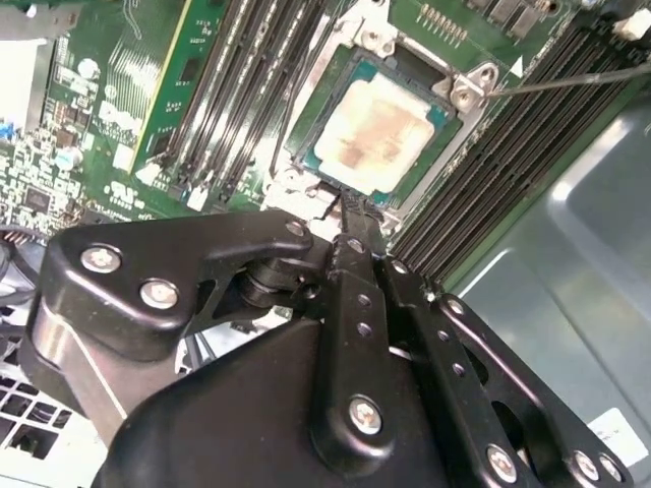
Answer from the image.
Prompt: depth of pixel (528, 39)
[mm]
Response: About 163 millimeters

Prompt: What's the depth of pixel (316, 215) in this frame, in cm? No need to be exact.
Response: About 20 centimeters

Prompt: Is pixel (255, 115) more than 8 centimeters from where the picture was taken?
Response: Yes

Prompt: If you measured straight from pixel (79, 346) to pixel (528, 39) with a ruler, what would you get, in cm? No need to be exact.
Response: About 19 centimeters

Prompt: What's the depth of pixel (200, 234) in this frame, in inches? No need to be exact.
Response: About 4 inches

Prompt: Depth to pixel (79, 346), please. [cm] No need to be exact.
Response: About 6 centimeters

